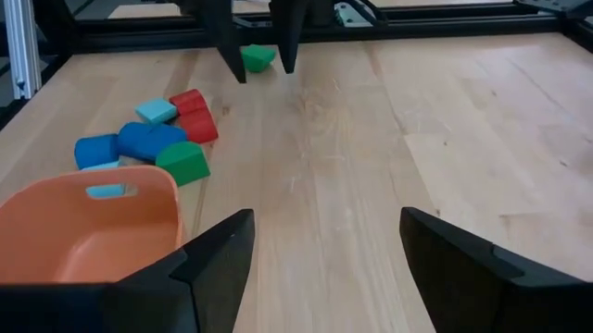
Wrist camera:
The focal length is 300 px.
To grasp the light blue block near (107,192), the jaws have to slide left.
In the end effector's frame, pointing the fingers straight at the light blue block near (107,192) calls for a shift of 14.0 cm left and 3.1 cm down.
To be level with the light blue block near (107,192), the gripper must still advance 8.6 cm.
